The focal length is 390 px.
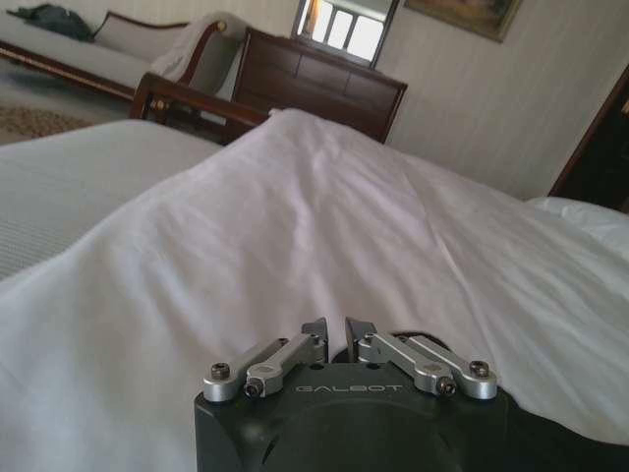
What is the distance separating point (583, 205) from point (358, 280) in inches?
50.88

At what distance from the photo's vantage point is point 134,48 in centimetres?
298.8

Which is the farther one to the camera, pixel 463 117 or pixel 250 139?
pixel 463 117

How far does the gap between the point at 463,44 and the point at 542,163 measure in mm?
1186

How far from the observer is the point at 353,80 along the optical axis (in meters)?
2.655

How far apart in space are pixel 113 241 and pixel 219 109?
1121 millimetres

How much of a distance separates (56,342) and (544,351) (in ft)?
1.406

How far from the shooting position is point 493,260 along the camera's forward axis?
1.981ft

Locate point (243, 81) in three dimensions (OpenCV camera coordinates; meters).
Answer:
(-0.508, -1.125, 2.704)

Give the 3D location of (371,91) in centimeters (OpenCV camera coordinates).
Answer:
(39.1, -103.8, 267.8)

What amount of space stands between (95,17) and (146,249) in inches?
141.49

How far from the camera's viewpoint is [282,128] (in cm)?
103.3

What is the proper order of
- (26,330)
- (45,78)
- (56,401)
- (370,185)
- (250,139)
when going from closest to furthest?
(56,401) → (26,330) → (370,185) → (250,139) → (45,78)

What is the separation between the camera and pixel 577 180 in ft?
10.106

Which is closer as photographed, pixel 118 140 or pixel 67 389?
pixel 67 389

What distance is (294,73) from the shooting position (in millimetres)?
2658

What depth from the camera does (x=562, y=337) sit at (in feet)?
1.455

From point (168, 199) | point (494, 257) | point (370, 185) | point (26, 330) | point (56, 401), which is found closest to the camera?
point (56, 401)

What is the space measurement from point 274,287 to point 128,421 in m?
0.168

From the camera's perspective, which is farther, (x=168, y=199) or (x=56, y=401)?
(x=168, y=199)

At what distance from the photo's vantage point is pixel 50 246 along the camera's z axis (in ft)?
1.842

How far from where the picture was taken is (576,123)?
3087mm

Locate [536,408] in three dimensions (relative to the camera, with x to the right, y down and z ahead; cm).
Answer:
(17.9, 13.6, 31.2)
